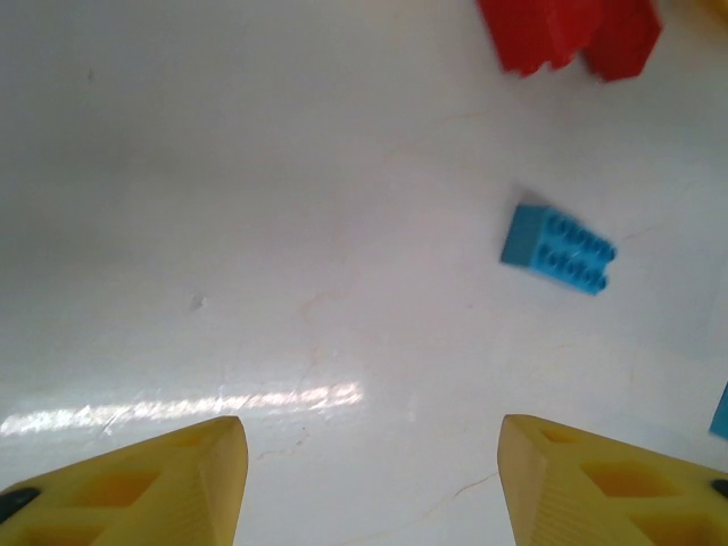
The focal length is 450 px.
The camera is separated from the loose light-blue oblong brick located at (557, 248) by 0.218 m.
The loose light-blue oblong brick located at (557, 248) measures 0.032 m across.
